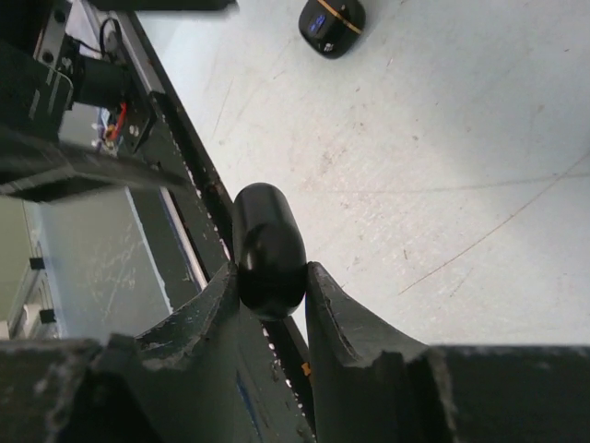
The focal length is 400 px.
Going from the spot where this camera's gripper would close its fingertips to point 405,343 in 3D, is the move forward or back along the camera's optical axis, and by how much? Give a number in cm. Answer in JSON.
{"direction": "back", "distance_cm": 7.4}

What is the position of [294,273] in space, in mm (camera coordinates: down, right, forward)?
(17, 0, 132)

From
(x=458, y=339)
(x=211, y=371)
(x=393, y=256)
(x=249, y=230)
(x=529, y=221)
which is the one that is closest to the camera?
(x=211, y=371)

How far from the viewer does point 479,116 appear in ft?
0.772

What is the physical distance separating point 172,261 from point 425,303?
295mm

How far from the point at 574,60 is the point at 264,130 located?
0.744 feet

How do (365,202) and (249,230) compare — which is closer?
(249,230)

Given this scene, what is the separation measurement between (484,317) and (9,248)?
1.155 m

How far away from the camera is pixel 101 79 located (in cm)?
49.6

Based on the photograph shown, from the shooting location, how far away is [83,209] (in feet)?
2.107

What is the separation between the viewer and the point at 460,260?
0.241 m

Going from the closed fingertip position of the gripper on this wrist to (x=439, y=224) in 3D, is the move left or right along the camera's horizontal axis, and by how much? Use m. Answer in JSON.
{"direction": "right", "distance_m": 0.097}

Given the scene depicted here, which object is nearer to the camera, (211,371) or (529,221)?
(211,371)

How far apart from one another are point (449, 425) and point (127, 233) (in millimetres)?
552

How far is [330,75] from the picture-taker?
1.012 ft

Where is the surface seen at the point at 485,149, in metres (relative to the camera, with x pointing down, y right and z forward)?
(-0.041, 0.109, 0.233)

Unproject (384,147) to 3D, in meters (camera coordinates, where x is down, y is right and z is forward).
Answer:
(-0.051, 0.061, 0.276)

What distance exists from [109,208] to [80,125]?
18.0 centimetres

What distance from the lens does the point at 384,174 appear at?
27.6 centimetres

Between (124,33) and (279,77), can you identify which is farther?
(124,33)

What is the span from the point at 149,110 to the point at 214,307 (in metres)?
0.449

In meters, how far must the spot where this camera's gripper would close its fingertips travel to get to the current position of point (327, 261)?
0.163

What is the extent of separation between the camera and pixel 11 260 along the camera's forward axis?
0.979m

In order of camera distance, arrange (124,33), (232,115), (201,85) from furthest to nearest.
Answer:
(124,33) > (201,85) > (232,115)

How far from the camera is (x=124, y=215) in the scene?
53.6cm

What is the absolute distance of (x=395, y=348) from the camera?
0.232 ft

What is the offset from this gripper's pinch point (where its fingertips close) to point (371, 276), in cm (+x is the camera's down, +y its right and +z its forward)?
(2.0, 6.1, 13.3)
